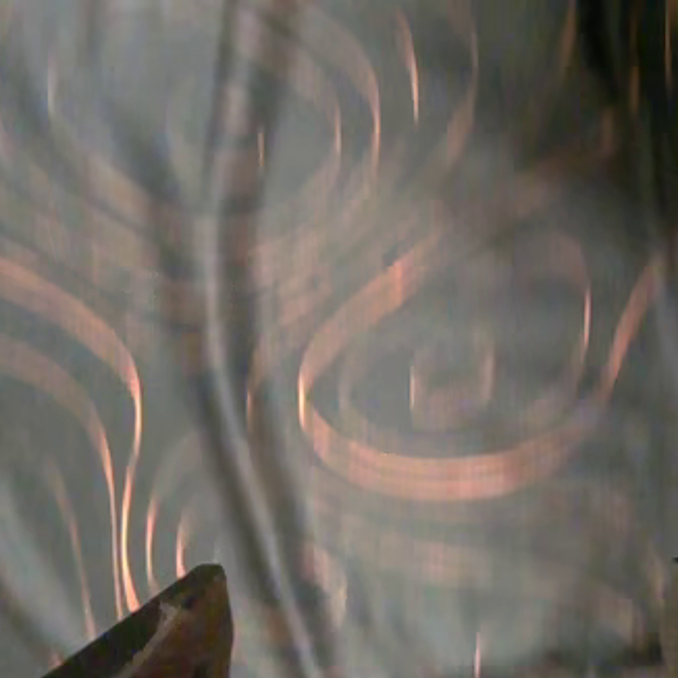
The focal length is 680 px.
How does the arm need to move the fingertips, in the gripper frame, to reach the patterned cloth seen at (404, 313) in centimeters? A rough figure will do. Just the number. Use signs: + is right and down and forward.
(-1, -1, 10)

